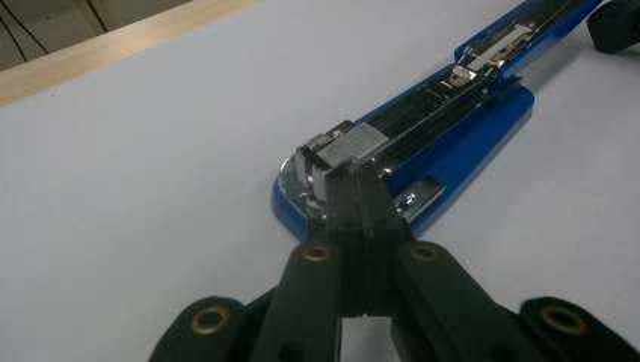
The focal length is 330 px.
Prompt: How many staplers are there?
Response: Just one.

Prompt: Distance of the point at <264, 133> from camera < 9 centimetres?
Response: no

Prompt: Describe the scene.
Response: A blue stapler lies open on a white surface, with its metal inner parts and a block of staples showing. The black jaws of a gripper reach in from the bottom edge towards it. A pale wooden edge runs across the top left corner.

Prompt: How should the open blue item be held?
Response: By its blue base, keeping clear of the moving parts.

